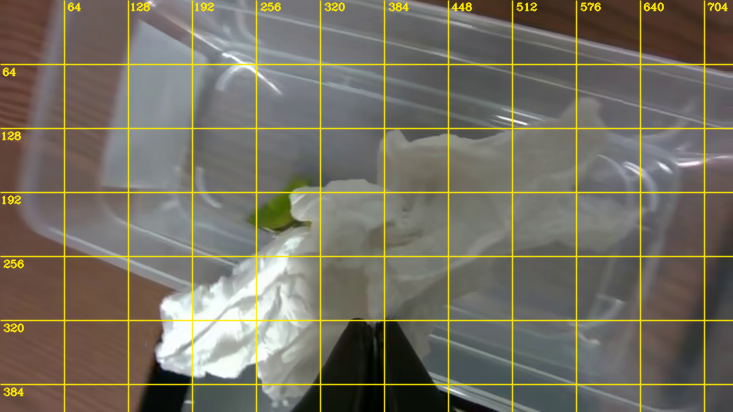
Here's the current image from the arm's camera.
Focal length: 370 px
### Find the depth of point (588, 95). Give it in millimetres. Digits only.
226

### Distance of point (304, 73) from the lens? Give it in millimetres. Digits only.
247

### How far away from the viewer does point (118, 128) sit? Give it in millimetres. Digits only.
198

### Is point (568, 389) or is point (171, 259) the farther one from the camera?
point (171, 259)

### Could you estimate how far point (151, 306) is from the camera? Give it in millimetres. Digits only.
272

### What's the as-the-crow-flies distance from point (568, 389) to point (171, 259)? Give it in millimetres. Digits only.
280

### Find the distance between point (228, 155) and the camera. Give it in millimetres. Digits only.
257

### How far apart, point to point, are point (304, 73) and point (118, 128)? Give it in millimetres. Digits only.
114

